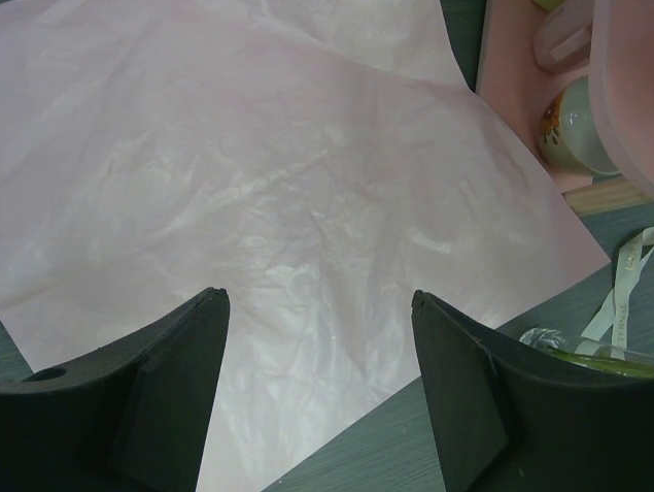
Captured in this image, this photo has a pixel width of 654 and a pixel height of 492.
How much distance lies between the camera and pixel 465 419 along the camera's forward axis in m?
0.095

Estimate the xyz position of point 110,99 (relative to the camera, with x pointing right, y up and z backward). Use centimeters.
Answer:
(-21.1, 14.3, -39.3)

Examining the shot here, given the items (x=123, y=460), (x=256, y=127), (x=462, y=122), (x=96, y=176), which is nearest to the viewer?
(x=123, y=460)

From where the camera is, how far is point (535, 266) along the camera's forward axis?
43.9cm

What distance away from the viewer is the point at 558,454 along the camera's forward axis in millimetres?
61

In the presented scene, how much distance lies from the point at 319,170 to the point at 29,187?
278mm

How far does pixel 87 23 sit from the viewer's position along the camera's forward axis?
0.395 m

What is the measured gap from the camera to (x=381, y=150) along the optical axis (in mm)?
467

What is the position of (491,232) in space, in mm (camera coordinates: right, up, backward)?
(186, 15, -455)

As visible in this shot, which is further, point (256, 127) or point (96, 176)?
point (256, 127)

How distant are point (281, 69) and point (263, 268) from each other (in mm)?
222

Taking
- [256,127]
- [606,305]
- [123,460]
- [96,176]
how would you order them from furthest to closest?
[606,305]
[256,127]
[96,176]
[123,460]

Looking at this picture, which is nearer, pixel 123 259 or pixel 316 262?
pixel 123 259

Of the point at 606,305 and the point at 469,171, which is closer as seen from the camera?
the point at 469,171

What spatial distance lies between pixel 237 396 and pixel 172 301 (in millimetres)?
113

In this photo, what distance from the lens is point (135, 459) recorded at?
0.077 metres

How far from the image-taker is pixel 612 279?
21.51 inches

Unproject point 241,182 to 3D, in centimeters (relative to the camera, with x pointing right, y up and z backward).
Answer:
(-8.9, 6.7, -42.2)

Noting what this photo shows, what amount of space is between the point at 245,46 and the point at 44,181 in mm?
243

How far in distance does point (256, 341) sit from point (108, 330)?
0.138m

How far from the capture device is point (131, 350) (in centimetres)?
8.8

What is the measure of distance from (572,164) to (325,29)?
317mm

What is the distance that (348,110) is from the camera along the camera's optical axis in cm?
46.5
